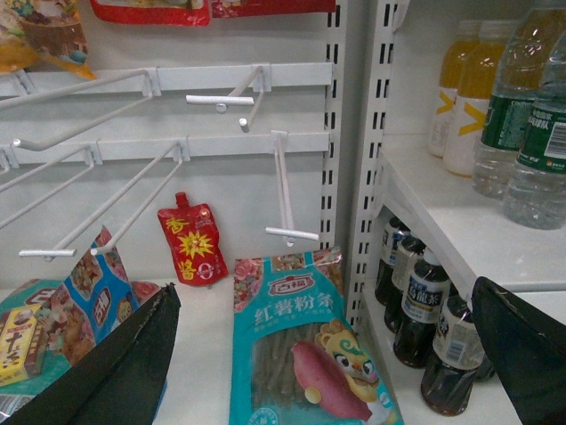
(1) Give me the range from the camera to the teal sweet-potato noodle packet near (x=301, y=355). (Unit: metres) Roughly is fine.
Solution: About 0.46 m.
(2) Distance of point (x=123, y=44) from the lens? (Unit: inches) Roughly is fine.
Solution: Point (x=123, y=44) sits about 19 in away.
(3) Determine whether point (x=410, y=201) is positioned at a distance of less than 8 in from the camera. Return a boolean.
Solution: false
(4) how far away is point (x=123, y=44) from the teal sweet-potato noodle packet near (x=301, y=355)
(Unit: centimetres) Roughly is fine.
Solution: I get 47 cm.
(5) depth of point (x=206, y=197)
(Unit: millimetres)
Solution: Around 605 mm.
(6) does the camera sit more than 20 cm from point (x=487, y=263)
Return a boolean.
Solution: true
